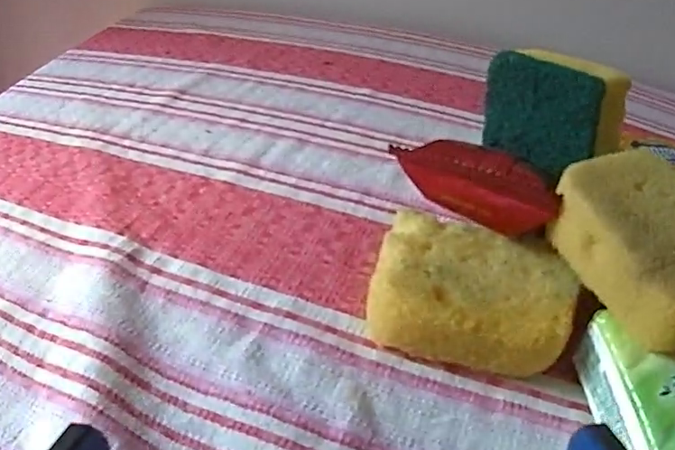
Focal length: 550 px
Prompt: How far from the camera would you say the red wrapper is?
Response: 17 centimeters

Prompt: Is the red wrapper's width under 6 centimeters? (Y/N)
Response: Y

